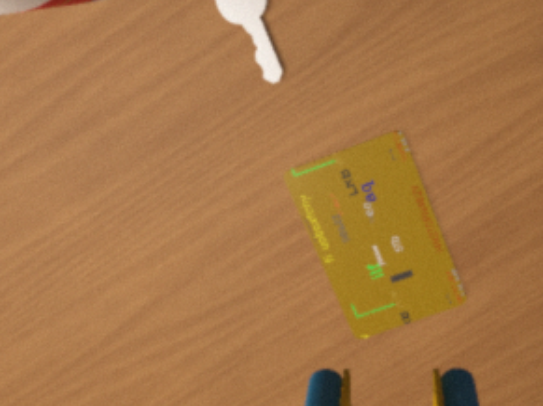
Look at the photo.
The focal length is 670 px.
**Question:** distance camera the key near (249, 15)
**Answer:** Looks like 26 centimeters.

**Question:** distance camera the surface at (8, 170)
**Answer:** Looks like 31 centimeters.

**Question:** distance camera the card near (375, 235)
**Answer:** Looks like 29 centimeters.

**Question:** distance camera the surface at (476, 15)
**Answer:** Looks like 25 centimeters.

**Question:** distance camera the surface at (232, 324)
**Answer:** Looks like 32 centimeters.

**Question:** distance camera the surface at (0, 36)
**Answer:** Looks like 29 centimeters.

